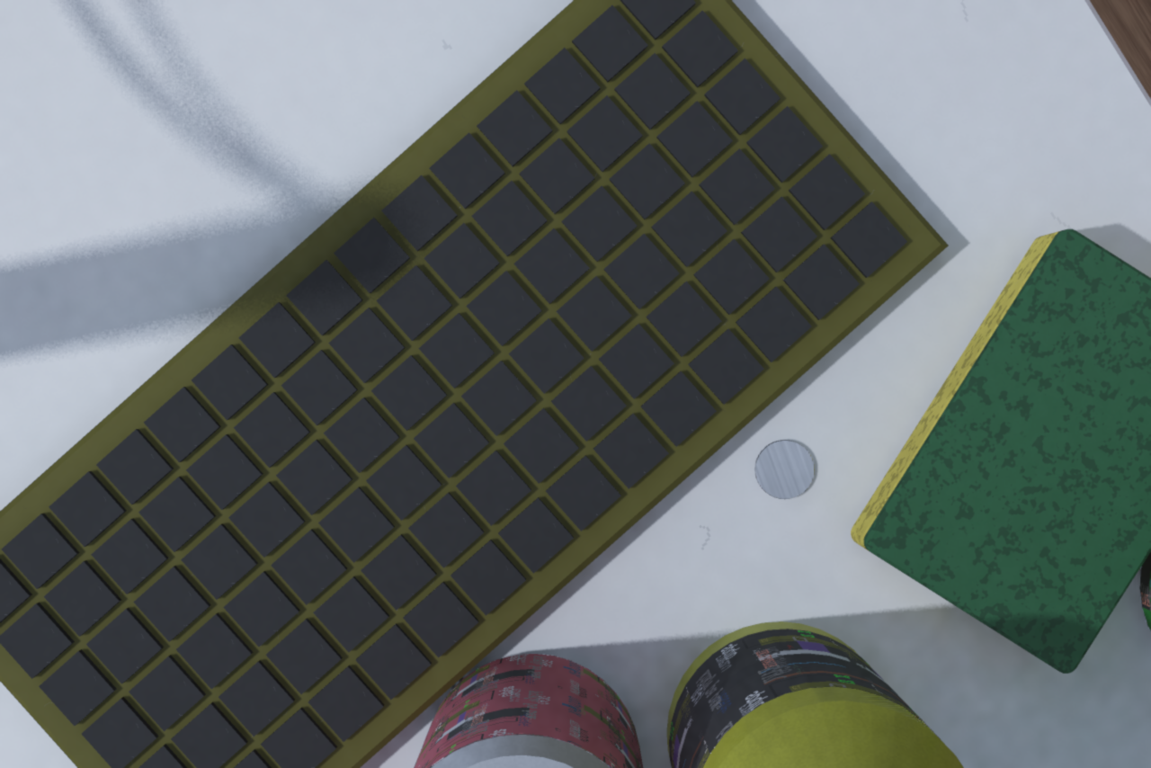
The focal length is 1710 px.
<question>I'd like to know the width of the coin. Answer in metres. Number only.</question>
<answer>0.018</answer>
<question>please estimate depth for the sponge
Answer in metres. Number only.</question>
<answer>0.496</answer>
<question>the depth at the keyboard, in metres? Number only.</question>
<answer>0.512</answer>
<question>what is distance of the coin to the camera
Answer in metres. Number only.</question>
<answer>0.524</answer>
